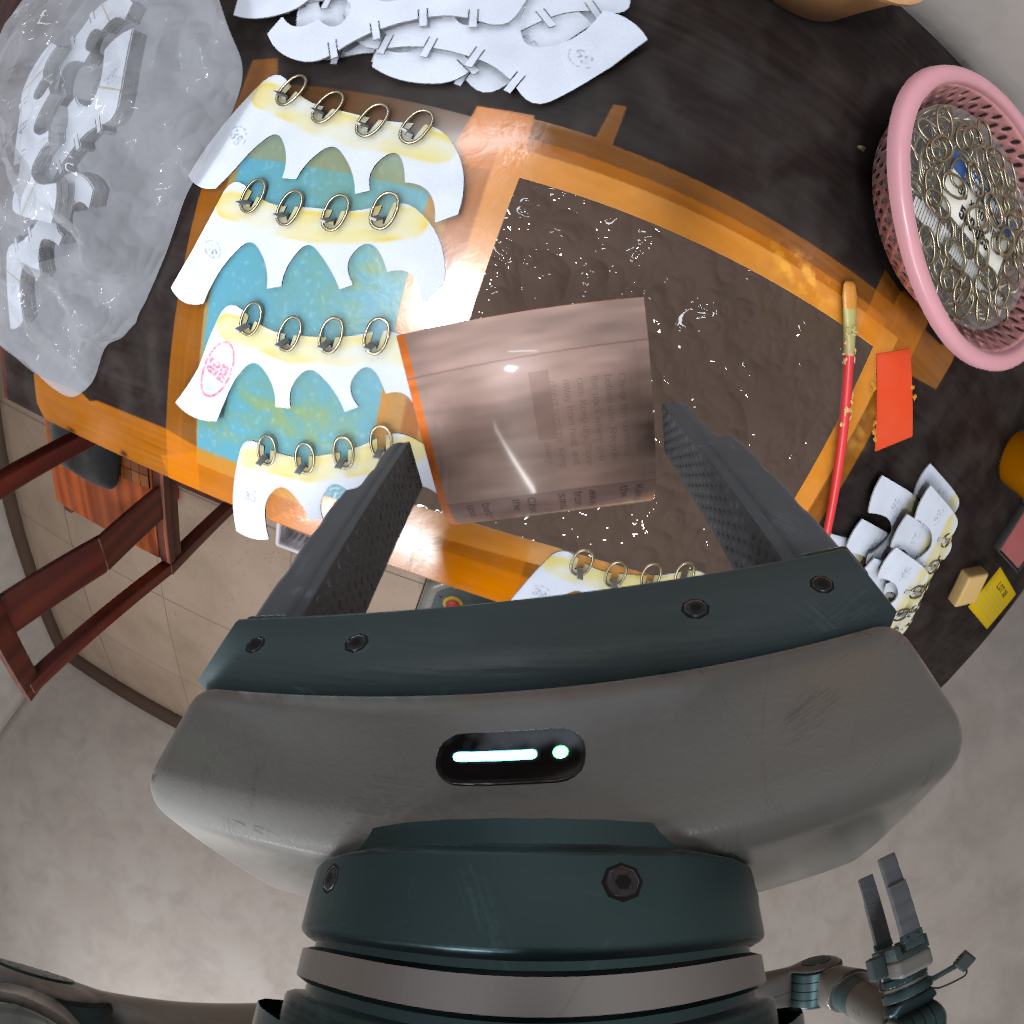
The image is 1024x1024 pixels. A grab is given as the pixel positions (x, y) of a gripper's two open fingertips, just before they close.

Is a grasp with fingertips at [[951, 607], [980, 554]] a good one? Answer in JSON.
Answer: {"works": true}

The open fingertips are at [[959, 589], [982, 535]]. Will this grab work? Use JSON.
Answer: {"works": false, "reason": "finger_hits_object"}

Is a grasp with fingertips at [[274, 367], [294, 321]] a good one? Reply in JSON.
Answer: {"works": true}

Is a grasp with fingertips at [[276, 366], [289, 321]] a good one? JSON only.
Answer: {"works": true}

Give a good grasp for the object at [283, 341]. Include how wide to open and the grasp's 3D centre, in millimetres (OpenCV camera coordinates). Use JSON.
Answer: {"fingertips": [[268, 334], [309, 349]], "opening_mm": 39, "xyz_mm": [-171, -130, 311]}

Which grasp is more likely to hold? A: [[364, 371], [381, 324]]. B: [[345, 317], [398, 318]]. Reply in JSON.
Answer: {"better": "A", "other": "misses"}

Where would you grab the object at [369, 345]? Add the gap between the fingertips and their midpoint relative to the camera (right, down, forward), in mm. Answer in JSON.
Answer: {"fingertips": [[348, 322], [402, 359]], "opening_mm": 50, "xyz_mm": [-99, -124, 311]}

